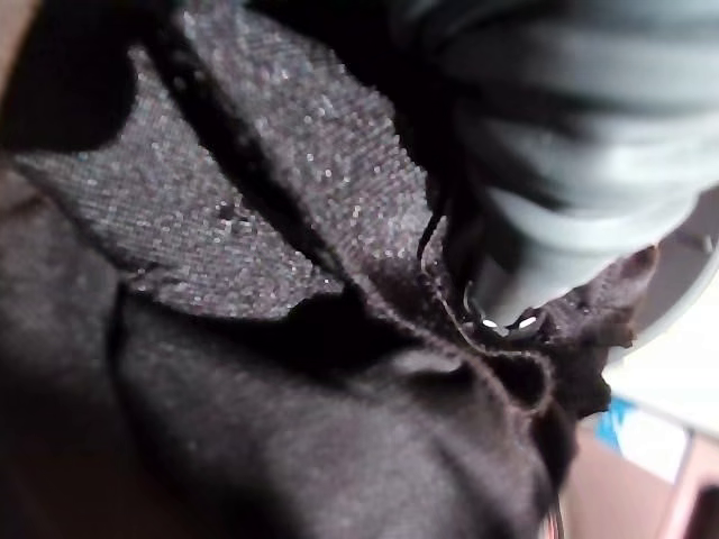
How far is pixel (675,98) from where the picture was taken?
That's 5.9 cm.

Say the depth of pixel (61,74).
Its depth is about 7.7 cm.

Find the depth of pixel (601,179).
It's roughly 6.6 cm from the lens.

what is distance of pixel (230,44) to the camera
It's about 6.5 cm away.

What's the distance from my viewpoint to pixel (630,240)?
Estimated at 7.3 cm.

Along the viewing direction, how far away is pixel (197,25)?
Roughly 6.2 cm.

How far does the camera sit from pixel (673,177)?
Looks like 6.8 cm.

